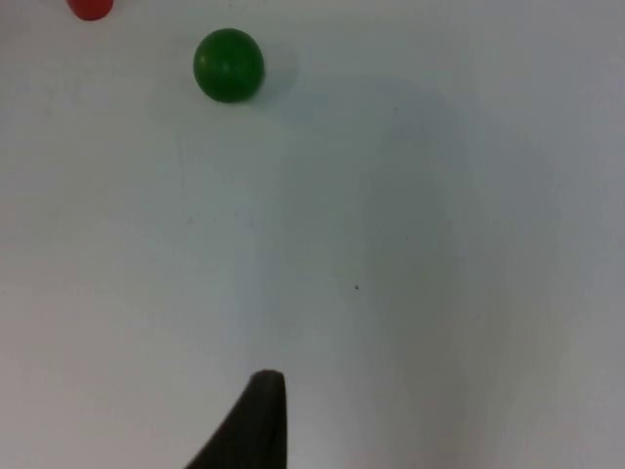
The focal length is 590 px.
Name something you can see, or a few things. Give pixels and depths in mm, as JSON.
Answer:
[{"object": "ball", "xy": [229, 65], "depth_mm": 350}]

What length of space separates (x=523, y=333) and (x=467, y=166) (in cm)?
10.6

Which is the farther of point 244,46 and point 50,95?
point 50,95

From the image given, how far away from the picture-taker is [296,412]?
13.18 inches

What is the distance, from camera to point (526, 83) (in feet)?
1.25

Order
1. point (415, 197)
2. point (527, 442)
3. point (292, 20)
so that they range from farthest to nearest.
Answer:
1. point (292, 20)
2. point (415, 197)
3. point (527, 442)

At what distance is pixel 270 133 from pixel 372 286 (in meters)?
0.12

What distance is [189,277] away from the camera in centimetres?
35.7

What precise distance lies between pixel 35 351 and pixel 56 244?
0.211ft

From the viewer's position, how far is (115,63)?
1.296 ft

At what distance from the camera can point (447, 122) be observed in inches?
14.77

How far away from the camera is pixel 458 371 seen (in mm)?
337

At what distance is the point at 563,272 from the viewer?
1.145 feet

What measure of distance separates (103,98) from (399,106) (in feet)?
0.63

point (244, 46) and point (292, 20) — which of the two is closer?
point (244, 46)

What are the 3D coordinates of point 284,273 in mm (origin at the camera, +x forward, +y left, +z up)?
(355, 16, -13)

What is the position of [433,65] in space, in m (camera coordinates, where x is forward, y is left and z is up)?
(0.385, -0.078, 0.120)

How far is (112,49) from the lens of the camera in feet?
1.30
